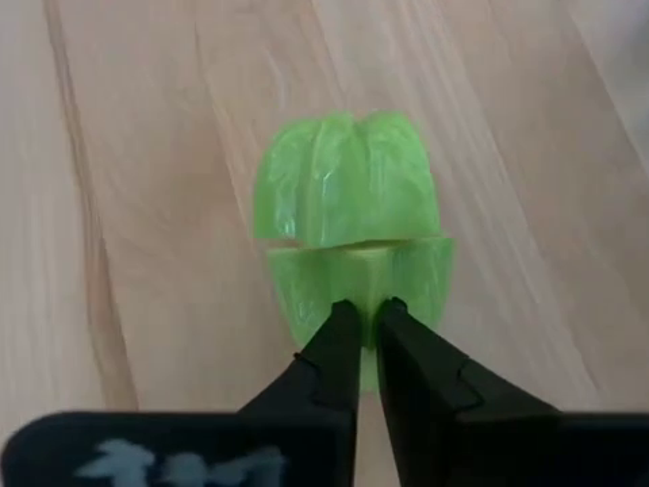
How far away from the viewer does the point at (642, 144) sit? No need to be exact. 15 centimeters
Which lies at a shorter distance from the camera: the point at (368, 417) or the point at (410, 271)? the point at (410, 271)
Looking at this photo, is the point at (364, 240) farther from the camera than the point at (598, 225)? Return a boolean. false
What's the distance from my viewpoint to the point at (39, 399)? No need to be exact. 13 centimeters
Camera-to-point at (284, 227) range? No need to be exact. 11 centimeters
How far from the point at (410, 271) is the point at (642, 144)? No need to be exact. 10 centimeters
